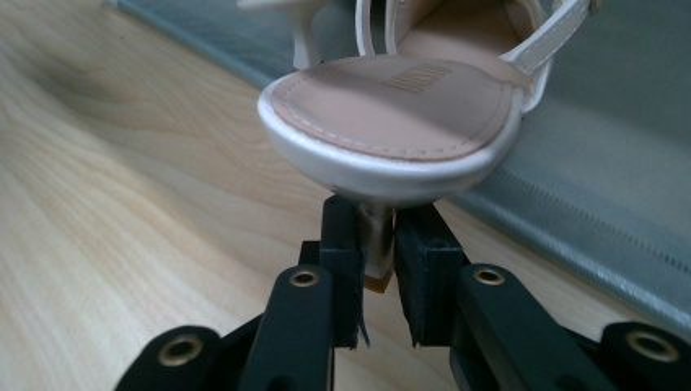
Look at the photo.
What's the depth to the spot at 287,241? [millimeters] 168 millimeters
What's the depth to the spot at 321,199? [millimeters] 177 millimeters
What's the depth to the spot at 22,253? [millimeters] 182 millimeters
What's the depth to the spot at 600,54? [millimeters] 199 millimeters
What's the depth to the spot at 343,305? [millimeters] 73 millimeters
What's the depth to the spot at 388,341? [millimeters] 141 millimeters
